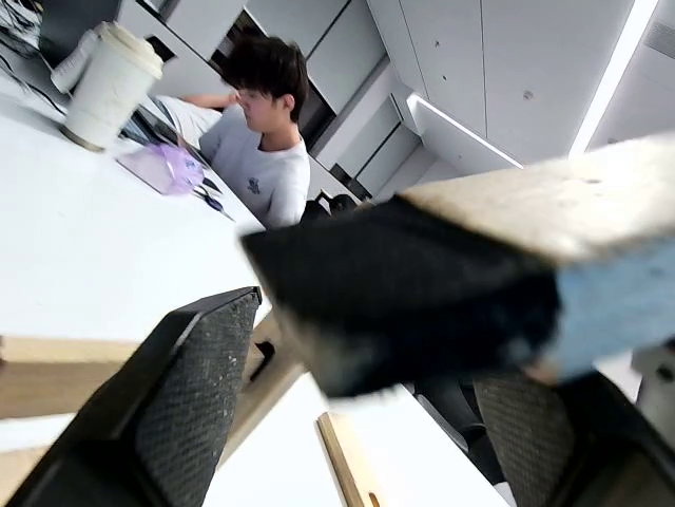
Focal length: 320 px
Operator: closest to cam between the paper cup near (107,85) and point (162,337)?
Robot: Point (162,337)
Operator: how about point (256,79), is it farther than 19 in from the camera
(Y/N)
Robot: Y
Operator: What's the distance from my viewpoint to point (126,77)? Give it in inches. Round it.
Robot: 18 in
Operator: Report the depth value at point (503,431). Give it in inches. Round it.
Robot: 3 in
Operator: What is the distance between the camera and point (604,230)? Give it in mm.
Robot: 67 mm
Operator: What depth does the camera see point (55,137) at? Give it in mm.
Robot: 470 mm
